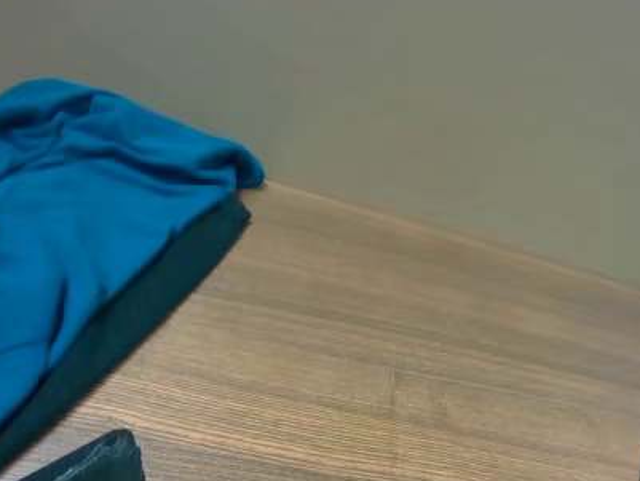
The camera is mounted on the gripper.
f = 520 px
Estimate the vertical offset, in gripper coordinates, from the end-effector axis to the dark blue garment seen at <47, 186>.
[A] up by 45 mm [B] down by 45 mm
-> B
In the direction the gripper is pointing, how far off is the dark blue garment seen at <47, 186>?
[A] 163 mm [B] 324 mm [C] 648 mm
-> B
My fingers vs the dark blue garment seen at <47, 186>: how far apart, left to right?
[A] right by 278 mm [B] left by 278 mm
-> B
